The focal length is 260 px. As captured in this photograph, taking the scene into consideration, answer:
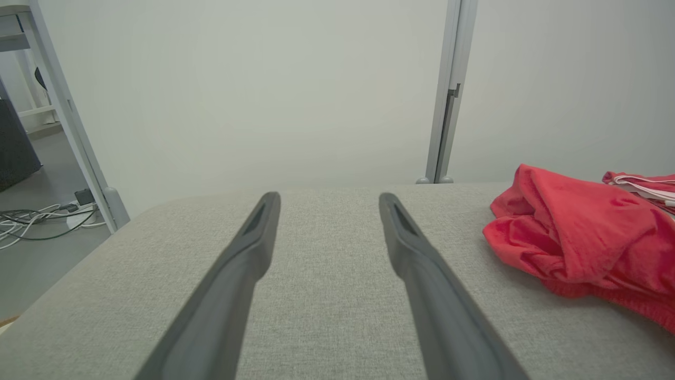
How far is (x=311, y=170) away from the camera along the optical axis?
74.8 cm

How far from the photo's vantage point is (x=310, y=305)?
237 millimetres

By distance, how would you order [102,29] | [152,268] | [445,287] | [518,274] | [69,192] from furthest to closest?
[69,192]
[102,29]
[152,268]
[518,274]
[445,287]

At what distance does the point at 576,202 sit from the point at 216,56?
2.347ft

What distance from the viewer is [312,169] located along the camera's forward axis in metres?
0.748

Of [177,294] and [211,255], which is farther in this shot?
[211,255]

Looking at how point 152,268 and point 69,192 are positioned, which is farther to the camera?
point 69,192

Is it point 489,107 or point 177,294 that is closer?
point 177,294

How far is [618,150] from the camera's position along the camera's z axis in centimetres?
71.6

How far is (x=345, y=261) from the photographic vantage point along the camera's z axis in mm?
283

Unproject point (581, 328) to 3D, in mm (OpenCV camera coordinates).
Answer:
(205, 120, 204)

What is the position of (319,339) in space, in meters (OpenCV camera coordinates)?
(-0.015, 0.127, 0.210)

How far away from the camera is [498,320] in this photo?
214 mm

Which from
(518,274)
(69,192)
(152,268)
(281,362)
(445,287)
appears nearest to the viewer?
(445,287)

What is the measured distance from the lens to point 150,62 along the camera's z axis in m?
0.614

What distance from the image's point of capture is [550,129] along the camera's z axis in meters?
0.691

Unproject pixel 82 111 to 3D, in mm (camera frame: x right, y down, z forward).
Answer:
(-695, -201, 665)

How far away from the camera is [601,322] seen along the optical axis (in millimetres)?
206

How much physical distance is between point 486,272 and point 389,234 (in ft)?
0.755

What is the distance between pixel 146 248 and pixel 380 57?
23.52 inches

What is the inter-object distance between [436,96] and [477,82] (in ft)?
0.347

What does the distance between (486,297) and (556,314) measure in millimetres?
57

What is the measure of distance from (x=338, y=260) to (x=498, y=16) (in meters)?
0.664
